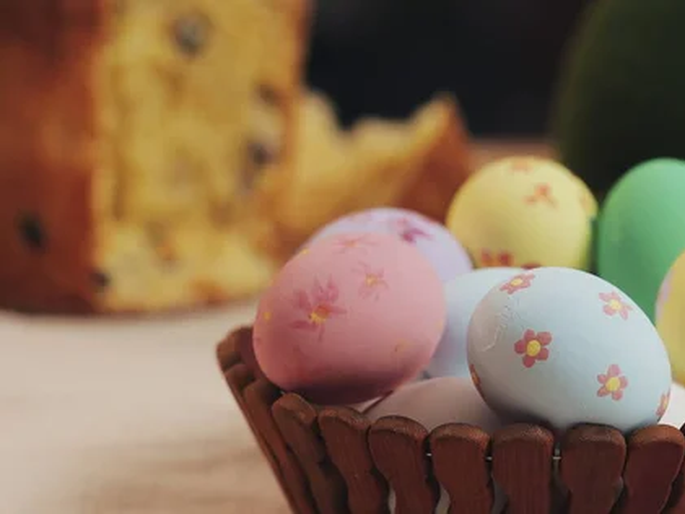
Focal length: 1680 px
Tell me the width of the pink easter egg @ 350,319 in the real world. A rough figure will do.
Answer: approx. 2 inches
checking depth order, the pink easter egg @ 350,319 or the green easter egg @ 658,223 nearer the camera?
Answer: the pink easter egg
I'm wondering whether the white easter egg @ 567,352 is less wide than 3.4 inches.
Answer: yes
Estimate the distance that separates the green easter egg @ 658,223 and the white easter egg @ 567,352. A rough figure will do.
Answer: approx. 4 inches
